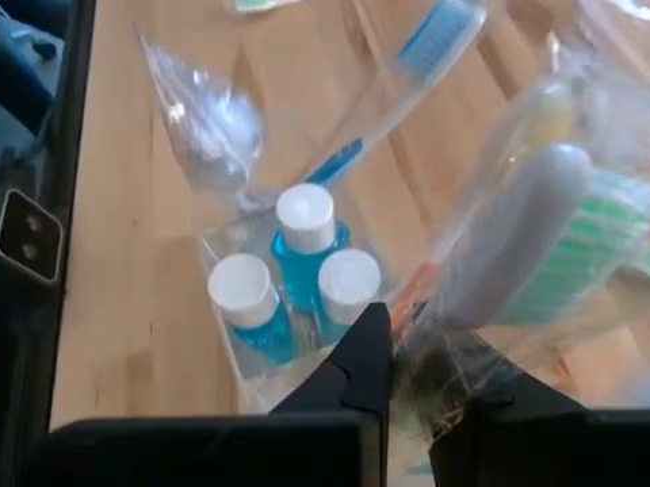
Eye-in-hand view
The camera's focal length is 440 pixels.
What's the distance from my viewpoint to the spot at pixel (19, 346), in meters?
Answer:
It's roughly 0.255 m from the lens.
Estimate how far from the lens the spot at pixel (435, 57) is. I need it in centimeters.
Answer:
I'd estimate 14.2 cm.
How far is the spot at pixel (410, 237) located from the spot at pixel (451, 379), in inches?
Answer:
I get 8.2 in.
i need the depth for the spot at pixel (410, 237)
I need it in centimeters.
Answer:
Its depth is about 27.2 cm.
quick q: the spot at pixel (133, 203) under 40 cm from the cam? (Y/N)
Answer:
Y
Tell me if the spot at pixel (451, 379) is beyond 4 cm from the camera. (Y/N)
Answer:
Y
